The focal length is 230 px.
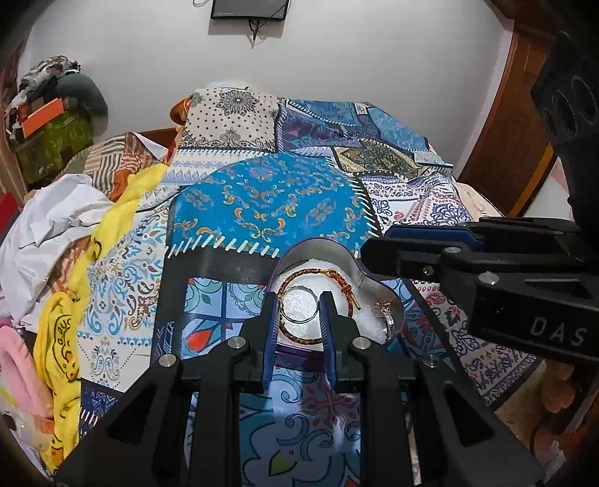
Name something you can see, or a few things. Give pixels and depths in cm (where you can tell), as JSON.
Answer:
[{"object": "heart-shaped jewelry box", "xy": [318, 255], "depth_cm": 18.2}, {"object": "patchwork bedspread", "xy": [270, 202], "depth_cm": 24.7}, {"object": "red-and-gold braided bracelet", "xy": [339, 279]}, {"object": "wooden door", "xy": [513, 124]}, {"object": "thin silver ring", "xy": [300, 304]}]

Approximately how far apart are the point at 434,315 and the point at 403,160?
1.397 ft

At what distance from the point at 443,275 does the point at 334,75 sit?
1.505m

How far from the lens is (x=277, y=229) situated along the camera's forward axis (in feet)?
0.741

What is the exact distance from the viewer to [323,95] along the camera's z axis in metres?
1.244

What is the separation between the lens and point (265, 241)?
20.6cm

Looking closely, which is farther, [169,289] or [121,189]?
[121,189]

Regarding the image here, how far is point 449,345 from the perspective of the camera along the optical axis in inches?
4.92

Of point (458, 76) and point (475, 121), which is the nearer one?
point (458, 76)

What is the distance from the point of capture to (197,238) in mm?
182

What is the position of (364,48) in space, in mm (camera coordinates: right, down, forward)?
(399, -1200, 1008)

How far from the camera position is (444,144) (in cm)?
165.4

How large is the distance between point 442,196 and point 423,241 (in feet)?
0.766

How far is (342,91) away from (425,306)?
4.880 feet

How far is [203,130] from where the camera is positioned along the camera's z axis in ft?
1.438

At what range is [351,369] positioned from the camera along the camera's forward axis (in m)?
0.069

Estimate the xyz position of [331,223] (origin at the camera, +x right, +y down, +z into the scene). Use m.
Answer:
(0.032, -0.019, 0.241)

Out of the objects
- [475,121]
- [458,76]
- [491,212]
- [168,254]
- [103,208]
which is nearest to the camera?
[168,254]
